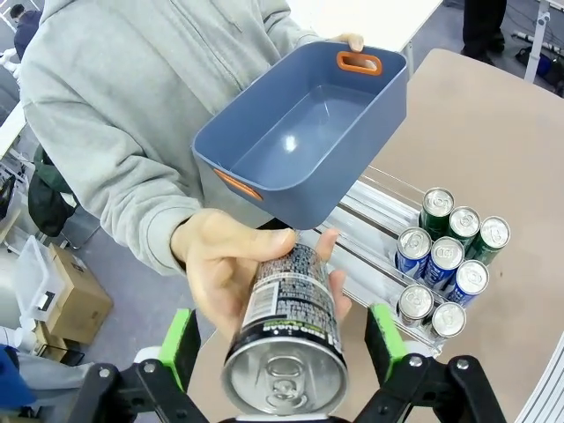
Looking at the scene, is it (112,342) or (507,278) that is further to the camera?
(112,342)

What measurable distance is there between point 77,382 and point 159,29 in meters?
1.963

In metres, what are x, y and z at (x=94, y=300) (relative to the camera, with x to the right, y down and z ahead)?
(-1.181, 0.537, 1.689)

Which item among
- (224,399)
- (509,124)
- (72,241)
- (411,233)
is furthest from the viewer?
(72,241)

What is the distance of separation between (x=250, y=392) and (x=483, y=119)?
791 mm

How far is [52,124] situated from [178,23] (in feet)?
0.794

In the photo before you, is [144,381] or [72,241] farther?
[72,241]

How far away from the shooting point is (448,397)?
0.276 feet

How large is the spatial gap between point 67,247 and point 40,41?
2503 mm

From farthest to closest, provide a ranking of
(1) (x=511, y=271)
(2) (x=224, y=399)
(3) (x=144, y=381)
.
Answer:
(2) (x=224, y=399) > (1) (x=511, y=271) > (3) (x=144, y=381)

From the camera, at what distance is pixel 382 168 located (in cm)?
67.5

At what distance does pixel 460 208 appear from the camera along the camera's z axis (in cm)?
44.2

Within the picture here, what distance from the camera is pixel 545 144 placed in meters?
0.561

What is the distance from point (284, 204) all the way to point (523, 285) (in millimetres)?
492

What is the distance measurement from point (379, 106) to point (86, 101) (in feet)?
1.344

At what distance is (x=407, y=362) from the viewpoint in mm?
95

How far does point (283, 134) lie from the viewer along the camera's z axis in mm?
505

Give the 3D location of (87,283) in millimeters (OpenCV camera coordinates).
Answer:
(-1274, 450, 1756)

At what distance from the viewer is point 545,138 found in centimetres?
56.5

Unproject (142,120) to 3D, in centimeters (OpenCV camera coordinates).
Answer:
(-22.2, -14.7, 44.9)

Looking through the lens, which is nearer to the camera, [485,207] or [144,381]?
[144,381]

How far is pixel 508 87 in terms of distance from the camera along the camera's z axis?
0.657 meters

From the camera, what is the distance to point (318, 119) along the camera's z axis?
1.639 feet
